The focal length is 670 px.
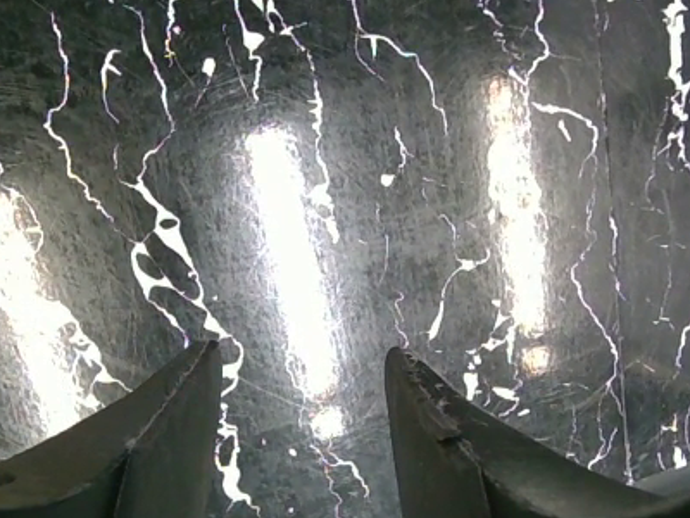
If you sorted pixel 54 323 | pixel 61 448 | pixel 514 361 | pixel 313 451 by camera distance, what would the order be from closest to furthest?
pixel 61 448
pixel 54 323
pixel 313 451
pixel 514 361

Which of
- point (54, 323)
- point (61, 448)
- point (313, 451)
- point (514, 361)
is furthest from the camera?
point (514, 361)

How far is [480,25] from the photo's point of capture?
0.988 ft

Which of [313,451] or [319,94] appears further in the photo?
[313,451]

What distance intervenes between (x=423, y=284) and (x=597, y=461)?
14.9cm

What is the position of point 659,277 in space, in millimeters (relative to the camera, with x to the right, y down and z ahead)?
(163, 10, 355)

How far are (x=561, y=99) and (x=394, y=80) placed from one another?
8.4 centimetres

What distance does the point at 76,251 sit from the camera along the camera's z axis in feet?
0.881

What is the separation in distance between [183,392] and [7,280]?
192mm

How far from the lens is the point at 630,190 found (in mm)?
340

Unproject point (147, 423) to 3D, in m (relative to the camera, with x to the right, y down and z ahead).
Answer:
(-0.027, 0.023, 0.091)

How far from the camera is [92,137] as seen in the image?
0.263m

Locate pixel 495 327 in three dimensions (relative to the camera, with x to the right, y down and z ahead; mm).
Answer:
(73, 33, 332)

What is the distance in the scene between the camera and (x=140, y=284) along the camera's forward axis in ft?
0.913

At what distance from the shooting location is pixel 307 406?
0.311 meters

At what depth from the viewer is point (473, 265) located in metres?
0.322

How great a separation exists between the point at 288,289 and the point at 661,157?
19.8 cm

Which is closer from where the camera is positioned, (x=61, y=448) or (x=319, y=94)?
(x=61, y=448)

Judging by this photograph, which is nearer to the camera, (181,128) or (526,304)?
(181,128)

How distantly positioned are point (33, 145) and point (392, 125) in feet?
0.488

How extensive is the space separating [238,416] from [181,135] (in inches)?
4.99

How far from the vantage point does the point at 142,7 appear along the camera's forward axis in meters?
0.259

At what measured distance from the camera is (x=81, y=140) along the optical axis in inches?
10.30
